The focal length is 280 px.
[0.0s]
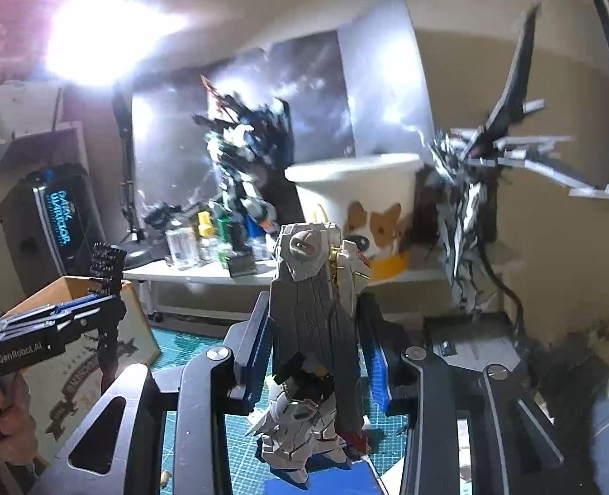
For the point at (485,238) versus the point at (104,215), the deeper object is the point at (104,215).
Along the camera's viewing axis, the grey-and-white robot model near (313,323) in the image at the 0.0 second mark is 0.102 metres out.
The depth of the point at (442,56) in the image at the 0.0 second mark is 0.364 metres.
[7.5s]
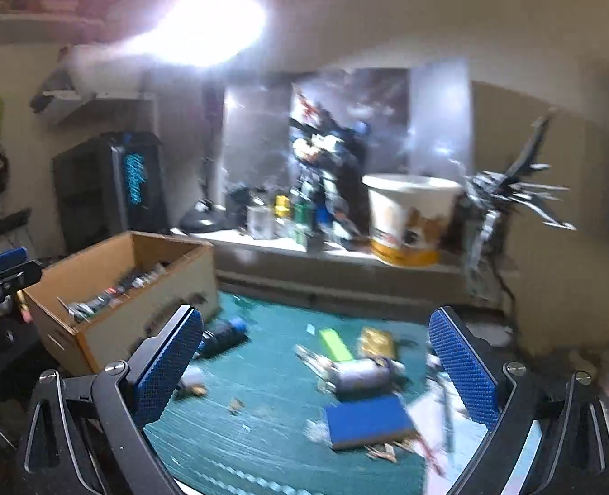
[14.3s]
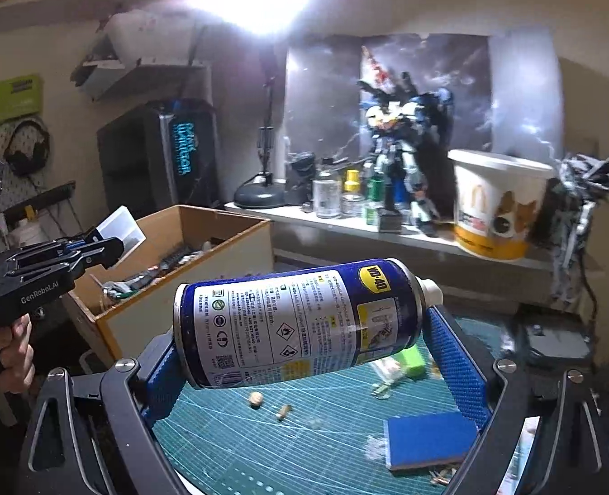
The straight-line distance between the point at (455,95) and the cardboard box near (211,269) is 0.542 metres.
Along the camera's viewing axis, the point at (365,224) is 0.487 metres out.
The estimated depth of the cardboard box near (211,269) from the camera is 0.382 metres.
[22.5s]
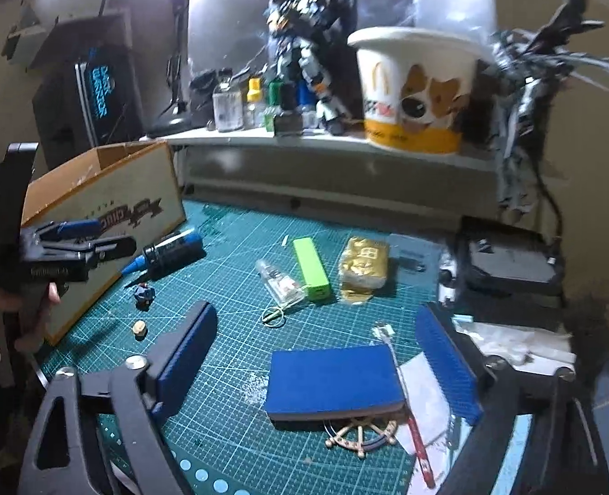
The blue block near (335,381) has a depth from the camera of 0.224 metres.
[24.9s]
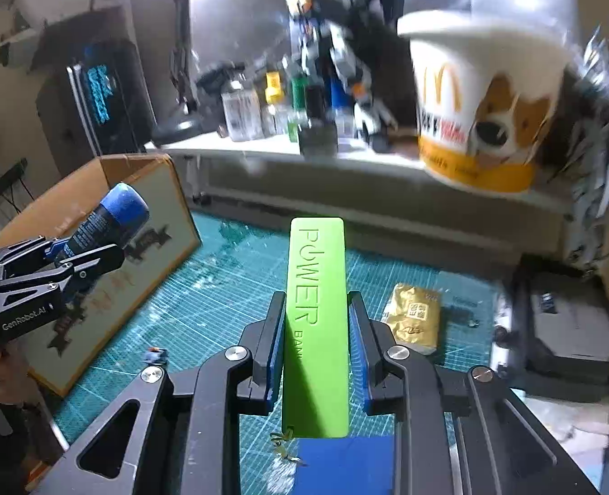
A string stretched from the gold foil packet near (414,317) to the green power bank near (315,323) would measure 0.192 metres.
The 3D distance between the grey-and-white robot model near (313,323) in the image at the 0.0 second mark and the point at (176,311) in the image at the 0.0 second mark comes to 0.567 metres.
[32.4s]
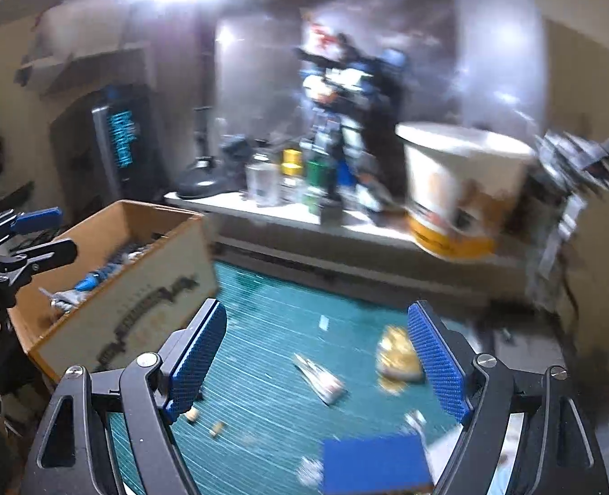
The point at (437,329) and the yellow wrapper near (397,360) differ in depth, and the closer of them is the point at (437,329).
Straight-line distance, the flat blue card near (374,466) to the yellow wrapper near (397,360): 0.146 metres.
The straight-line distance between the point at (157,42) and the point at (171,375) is 0.817 metres.
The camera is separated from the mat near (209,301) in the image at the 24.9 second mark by 0.342 metres.
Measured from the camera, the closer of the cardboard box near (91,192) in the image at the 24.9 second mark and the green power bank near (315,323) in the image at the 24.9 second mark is the green power bank.
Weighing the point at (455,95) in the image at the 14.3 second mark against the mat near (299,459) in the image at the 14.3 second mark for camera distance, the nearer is the mat near (299,459) in the image at the 14.3 second mark.
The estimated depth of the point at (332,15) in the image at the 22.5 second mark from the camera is 0.292 metres.
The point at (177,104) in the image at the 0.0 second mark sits 0.475 metres from the camera.
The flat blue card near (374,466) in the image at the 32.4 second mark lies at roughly 0.223 metres from the camera.
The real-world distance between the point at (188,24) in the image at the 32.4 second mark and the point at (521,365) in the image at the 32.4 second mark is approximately 0.918 metres.
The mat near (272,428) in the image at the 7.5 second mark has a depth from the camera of 0.320 metres.
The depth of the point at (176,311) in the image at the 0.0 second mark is 0.575 metres.
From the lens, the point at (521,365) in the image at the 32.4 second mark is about 0.249 metres away.
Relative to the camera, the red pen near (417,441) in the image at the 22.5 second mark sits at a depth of 0.175 metres.
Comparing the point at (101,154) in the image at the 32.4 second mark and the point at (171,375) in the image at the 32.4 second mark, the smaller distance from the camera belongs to the point at (171,375) in the image at the 32.4 second mark.
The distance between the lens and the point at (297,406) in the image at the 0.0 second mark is 0.102 metres.
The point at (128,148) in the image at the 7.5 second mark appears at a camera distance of 0.584 metres.
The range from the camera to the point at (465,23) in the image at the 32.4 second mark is 0.280 metres.
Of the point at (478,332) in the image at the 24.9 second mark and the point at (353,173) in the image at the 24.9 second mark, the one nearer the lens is the point at (478,332) in the image at the 24.9 second mark.
